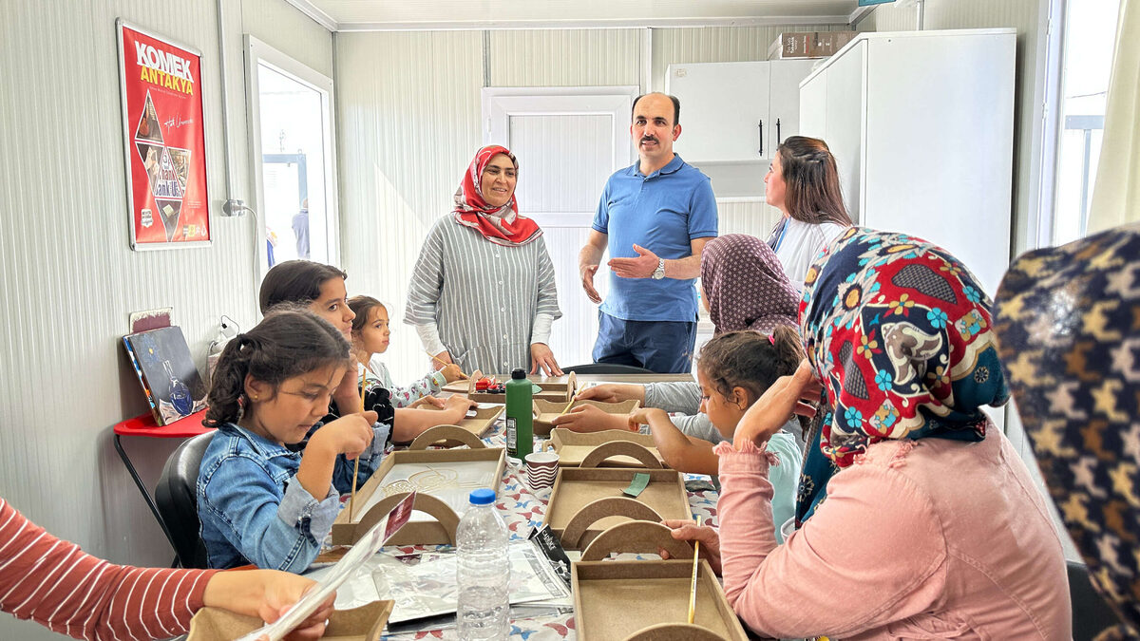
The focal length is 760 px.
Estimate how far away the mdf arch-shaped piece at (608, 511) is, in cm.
129.7
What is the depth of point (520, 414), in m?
1.76
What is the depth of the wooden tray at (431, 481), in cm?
149.6
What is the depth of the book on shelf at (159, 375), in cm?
273.6
